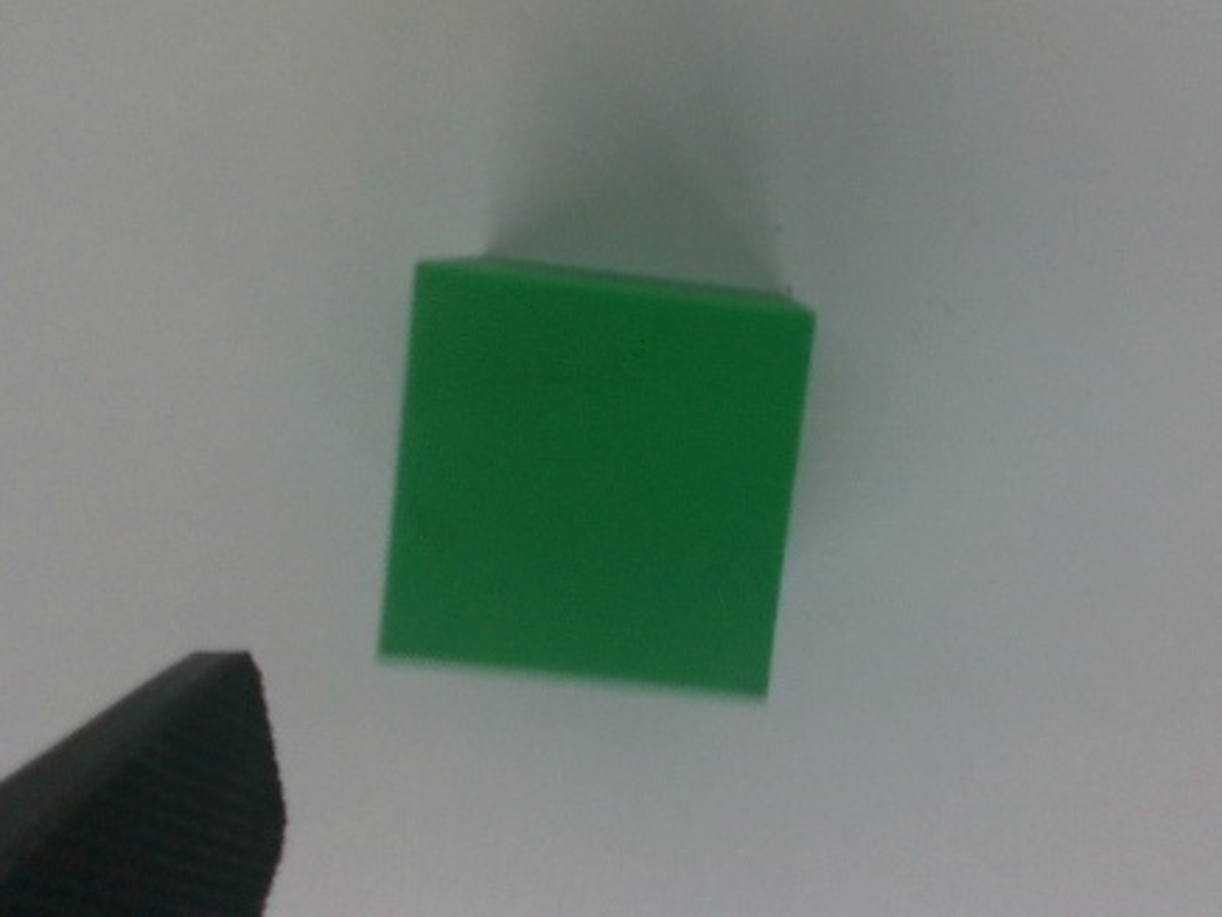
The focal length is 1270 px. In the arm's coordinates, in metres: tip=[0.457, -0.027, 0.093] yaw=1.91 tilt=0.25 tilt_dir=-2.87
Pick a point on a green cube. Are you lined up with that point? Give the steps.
Green cube: at (595, 478)
Where the gripper would land: (748, 600)
Gap right in the image ≈ -0.018 m
Gap up in the image ≈ 0.016 m
Image right, in the arm's axes = (cos(yaw), sin(yaw)) = (cos(1.91), sin(1.91)) = (-0.333, 0.943)
Image up, in the arm's axes = (-sin(yaw), cos(yaw)) = (-0.943, -0.333)
Move = gap right * image right + gap up * image up = -0.018 * (-0.333, 0.943) + 0.016 * (-0.943, -0.333) = (-0.009, -0.022) m
New position = tip + move = (0.457, -0.027) + (-0.009, -0.022) = (0.448, -0.049) m
Length of the move = sqrt((-0.009)^2 + (-0.022)^2) = 0.024 m
Lined up (within 0.02 m)? 0.024 >= 0.02, so no
